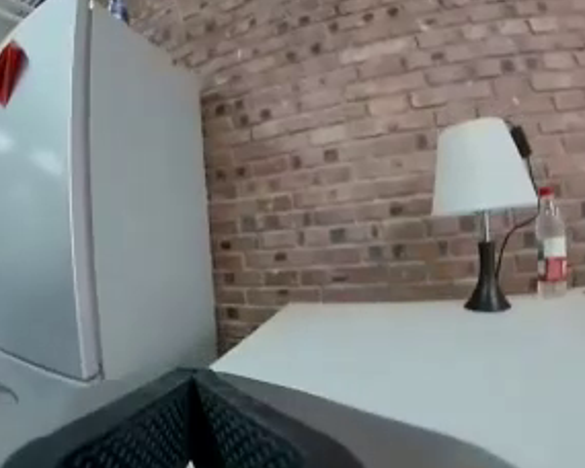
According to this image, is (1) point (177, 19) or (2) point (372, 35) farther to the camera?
(1) point (177, 19)

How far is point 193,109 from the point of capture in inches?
36.17

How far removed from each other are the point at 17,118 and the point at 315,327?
0.792m

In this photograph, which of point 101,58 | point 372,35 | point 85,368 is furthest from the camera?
point 372,35

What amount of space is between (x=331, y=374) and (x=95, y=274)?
438 millimetres

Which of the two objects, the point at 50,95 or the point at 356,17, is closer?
the point at 50,95

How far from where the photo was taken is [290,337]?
572 mm

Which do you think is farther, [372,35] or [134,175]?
[372,35]

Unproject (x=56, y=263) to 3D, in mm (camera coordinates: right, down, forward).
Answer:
(-421, 61, 454)

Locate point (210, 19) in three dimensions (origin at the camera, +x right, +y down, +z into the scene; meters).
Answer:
(-0.266, -0.819, 1.005)

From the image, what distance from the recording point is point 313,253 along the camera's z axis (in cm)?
94.9

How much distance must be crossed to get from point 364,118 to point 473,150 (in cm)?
39.3

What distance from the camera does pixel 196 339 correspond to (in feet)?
2.751

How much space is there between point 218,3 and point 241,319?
1.168 meters

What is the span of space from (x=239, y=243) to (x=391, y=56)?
2.425 feet

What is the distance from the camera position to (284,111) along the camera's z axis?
953mm

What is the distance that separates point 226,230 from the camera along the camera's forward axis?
3.322 ft

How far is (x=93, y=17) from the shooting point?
490 mm

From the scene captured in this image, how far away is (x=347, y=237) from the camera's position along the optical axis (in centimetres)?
92.2

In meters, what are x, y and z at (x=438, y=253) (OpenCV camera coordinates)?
(0.398, 0.054, 0.865)

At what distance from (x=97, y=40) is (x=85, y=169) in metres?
0.306

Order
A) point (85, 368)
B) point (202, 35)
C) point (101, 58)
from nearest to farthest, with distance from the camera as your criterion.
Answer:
1. point (85, 368)
2. point (101, 58)
3. point (202, 35)

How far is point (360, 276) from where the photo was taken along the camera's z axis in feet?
3.008
